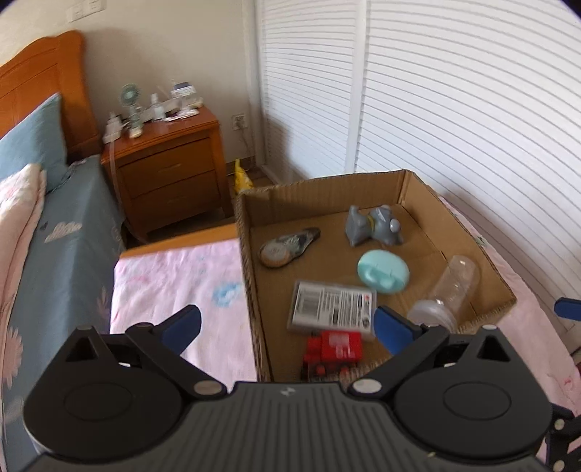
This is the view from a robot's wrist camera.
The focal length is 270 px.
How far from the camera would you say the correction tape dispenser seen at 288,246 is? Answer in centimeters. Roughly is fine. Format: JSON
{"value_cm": 33}
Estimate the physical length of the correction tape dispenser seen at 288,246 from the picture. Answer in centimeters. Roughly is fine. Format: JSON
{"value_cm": 8}
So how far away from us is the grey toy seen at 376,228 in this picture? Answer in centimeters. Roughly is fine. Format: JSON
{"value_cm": 32}
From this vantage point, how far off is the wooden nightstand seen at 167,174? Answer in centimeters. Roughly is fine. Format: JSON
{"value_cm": 97}
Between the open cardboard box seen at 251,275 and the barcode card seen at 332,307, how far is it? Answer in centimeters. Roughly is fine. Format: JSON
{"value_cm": 9}
